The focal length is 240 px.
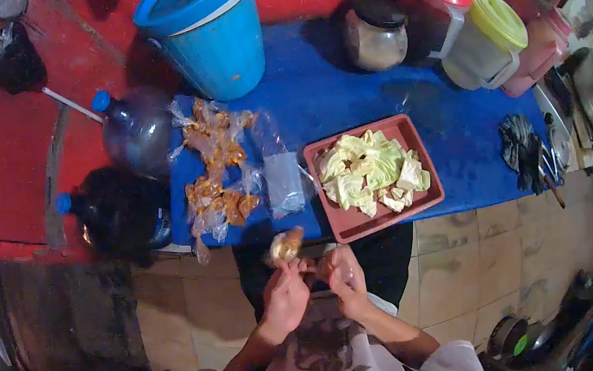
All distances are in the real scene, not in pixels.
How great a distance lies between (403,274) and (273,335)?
0.41 metres

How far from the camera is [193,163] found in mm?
513

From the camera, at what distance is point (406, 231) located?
23.71 inches

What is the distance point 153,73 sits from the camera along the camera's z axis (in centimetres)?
62.0

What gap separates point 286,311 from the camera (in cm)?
33.1

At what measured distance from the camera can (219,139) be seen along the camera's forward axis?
497 millimetres

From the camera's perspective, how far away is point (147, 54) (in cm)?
60.8

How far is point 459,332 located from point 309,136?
1367mm

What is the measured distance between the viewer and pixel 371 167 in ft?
1.52

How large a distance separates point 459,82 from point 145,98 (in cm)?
93.6

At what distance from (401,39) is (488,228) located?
3.465ft

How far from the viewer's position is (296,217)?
0.48m

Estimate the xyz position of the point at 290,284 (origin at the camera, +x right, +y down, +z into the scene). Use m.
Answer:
(-0.008, 0.153, 0.357)

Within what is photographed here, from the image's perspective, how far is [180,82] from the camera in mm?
594

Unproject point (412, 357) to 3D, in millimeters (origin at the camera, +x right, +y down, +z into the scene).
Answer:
(224, 321, 335)

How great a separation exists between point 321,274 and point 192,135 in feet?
1.32

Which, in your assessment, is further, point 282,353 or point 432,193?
point 432,193

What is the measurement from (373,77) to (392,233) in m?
0.40

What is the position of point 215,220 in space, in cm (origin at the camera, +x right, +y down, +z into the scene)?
(-16.7, 7.3, 48.3)
